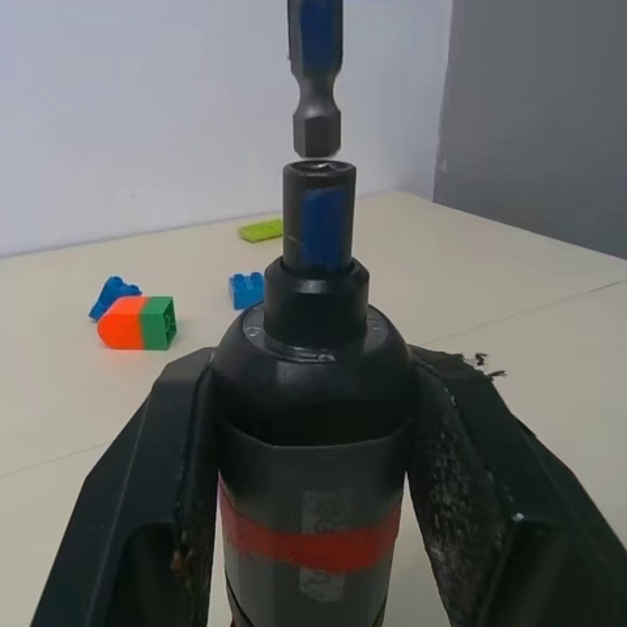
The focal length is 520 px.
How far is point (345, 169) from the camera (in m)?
0.074
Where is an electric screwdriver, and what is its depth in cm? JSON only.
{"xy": [312, 391], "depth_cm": 7.4}
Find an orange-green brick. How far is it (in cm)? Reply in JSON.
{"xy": [139, 323], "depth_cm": 36.9}
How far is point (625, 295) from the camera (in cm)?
43.1
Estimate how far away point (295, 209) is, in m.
0.075
